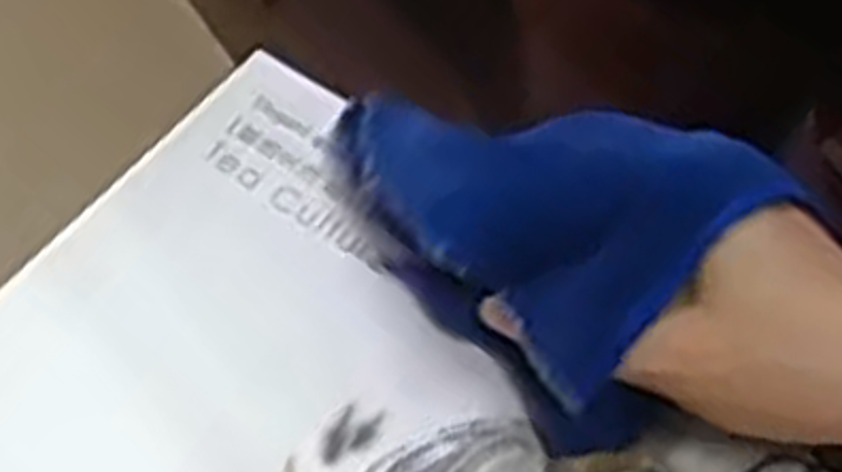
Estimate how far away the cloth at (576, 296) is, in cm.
46.8
